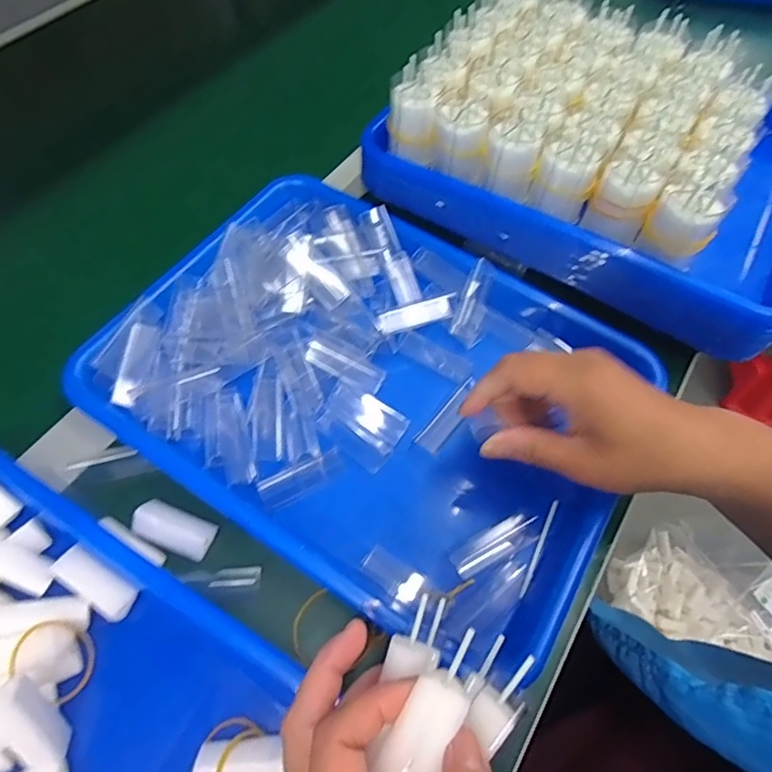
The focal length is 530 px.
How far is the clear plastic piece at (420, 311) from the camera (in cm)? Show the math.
Edge pixels: (376, 327), (452, 304)
Real size ≈ 5.8 cm
Size in the image = √((452 - 376)² + (327 - 304)²) = 79 px
Depth = focal length · real size / size in the image = 530 · 5.8 / 79 = 38.9 cm
